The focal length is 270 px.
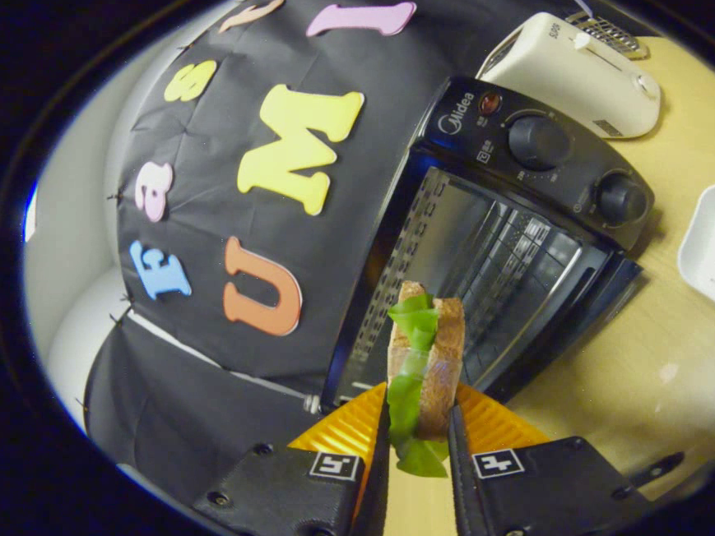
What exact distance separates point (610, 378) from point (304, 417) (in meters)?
0.881

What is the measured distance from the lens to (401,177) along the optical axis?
126 mm

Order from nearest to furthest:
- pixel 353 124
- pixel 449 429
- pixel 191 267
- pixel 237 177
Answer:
pixel 449 429, pixel 353 124, pixel 237 177, pixel 191 267

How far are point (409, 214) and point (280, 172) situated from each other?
1.877 ft

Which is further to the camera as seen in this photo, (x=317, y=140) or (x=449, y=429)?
(x=317, y=140)

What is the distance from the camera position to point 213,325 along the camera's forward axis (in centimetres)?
80.9

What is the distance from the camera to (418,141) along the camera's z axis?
11.6cm

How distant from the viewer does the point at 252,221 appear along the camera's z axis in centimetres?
68.1

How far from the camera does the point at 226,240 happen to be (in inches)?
28.32

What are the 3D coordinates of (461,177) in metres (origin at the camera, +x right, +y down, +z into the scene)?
(0.053, -0.055, 0.125)

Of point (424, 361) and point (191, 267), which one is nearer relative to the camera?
point (424, 361)

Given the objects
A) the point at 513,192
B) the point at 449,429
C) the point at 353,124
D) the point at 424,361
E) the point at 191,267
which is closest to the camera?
the point at 449,429

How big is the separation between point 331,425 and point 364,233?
0.554 meters

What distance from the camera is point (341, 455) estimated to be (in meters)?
0.062

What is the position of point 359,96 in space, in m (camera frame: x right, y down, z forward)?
(-0.020, -0.433, 0.474)

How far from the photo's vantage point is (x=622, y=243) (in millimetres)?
112

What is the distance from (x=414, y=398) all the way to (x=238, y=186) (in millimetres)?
733

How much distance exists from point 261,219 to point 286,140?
0.240 m

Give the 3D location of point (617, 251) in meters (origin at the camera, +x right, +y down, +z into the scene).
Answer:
(0.177, -0.017, 0.116)

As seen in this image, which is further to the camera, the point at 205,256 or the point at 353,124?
the point at 205,256

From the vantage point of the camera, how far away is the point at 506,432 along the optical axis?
0.218 ft

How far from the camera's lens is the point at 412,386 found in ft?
0.330

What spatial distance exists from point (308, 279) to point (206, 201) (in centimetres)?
42.7
